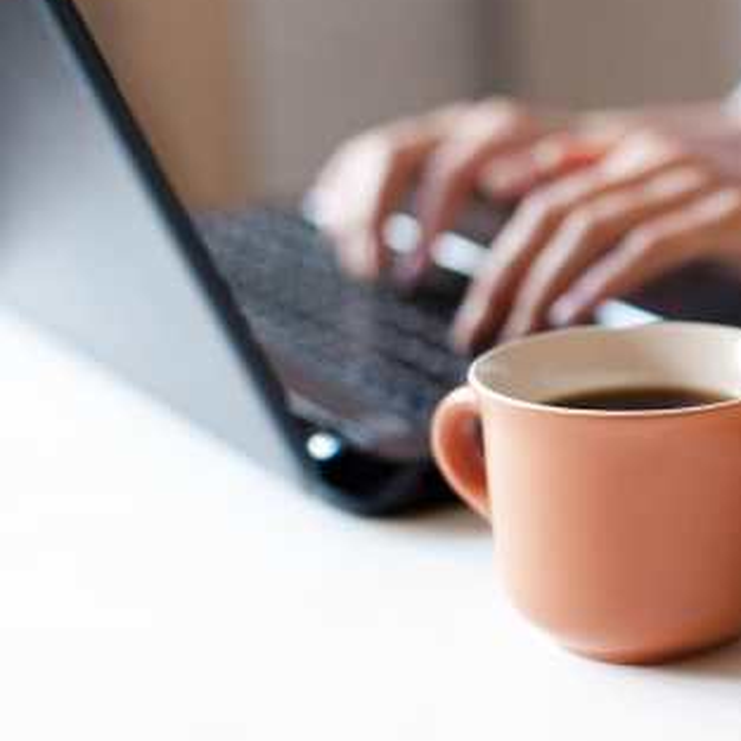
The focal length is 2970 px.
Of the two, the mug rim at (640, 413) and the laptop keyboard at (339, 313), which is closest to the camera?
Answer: The mug rim sits closer.
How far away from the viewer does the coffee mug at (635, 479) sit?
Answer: Around 28.5 in.
